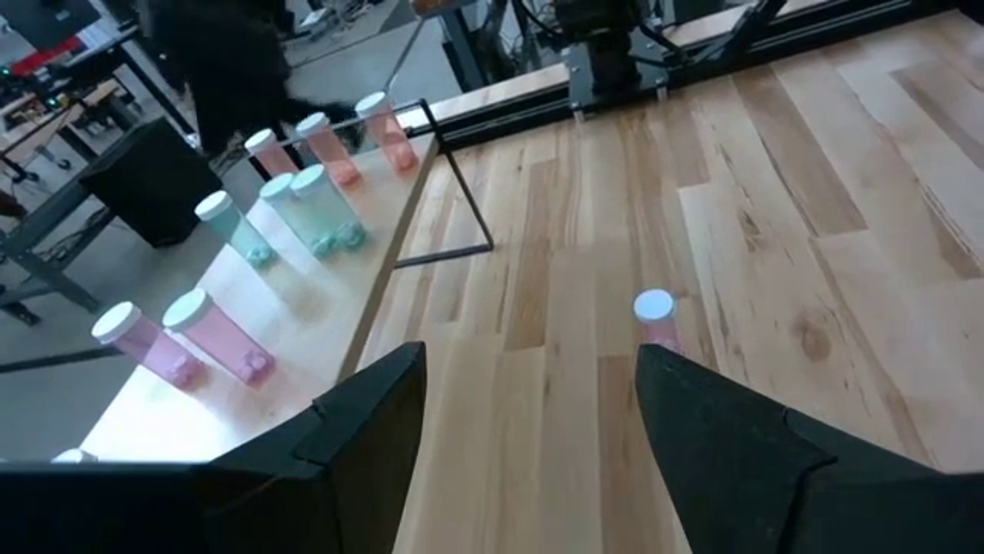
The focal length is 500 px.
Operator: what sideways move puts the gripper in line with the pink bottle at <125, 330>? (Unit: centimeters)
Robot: left by 23.6
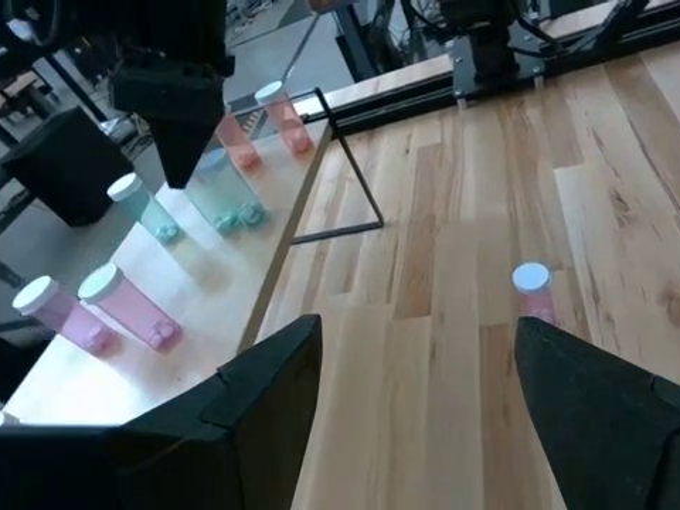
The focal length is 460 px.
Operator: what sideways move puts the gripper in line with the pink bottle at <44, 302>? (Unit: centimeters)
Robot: left by 23.6
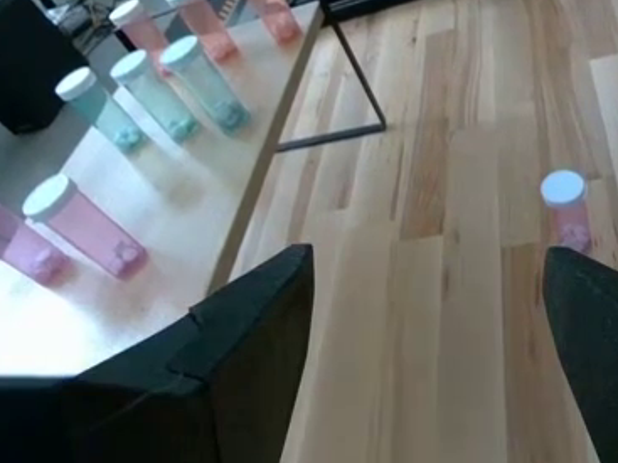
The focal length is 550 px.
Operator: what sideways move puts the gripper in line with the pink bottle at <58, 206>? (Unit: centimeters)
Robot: left by 17.9
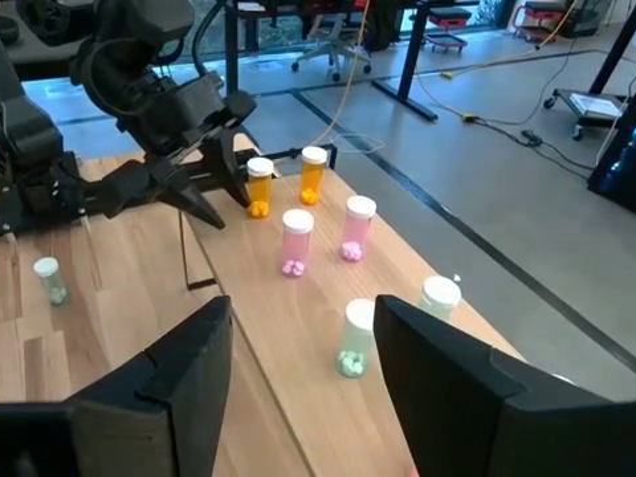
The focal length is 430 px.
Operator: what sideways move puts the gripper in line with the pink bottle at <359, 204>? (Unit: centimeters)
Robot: right by 7.0
